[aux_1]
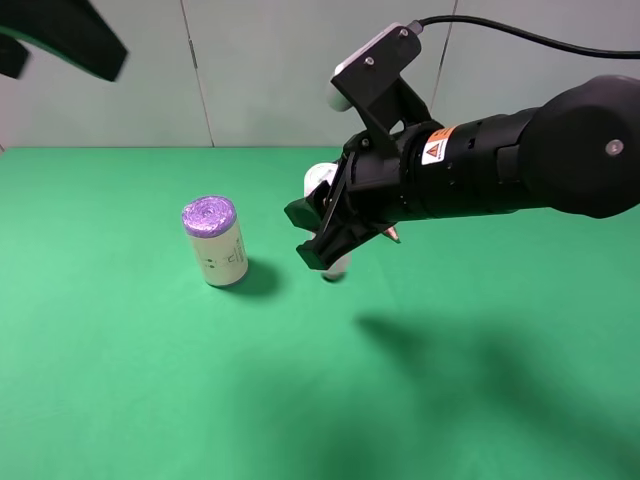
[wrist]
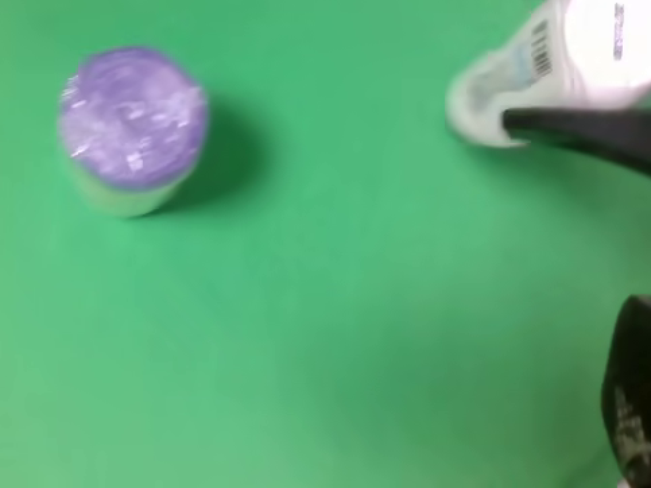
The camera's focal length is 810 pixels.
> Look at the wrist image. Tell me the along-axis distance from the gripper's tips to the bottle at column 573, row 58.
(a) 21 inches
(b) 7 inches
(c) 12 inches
(b)
